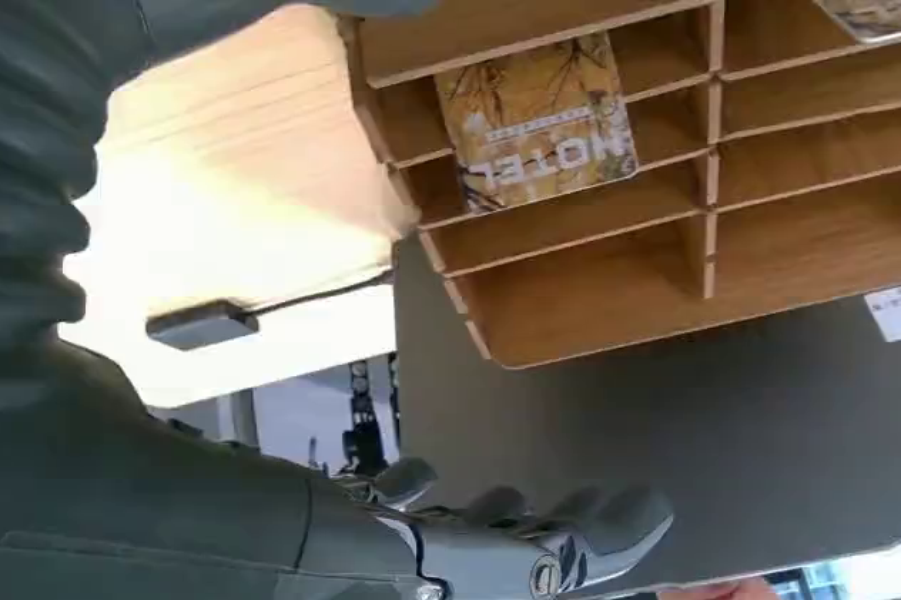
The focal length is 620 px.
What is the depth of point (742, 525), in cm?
28.6
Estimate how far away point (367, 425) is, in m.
2.426
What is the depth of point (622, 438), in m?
0.319
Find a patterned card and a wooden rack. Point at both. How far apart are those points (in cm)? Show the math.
Patterned card: pixel (533, 103), depth ≈ 18.3 cm
Wooden rack: pixel (814, 136), depth ≈ 21.9 cm
Difference across the image ≈ 10.2 cm
Depth difference = 21.9 − 18.3 = 3.6 cm
Total distance = √(difference across the image² + depth difference²) = √(10.2² + 3.6²) = 10.8 cm
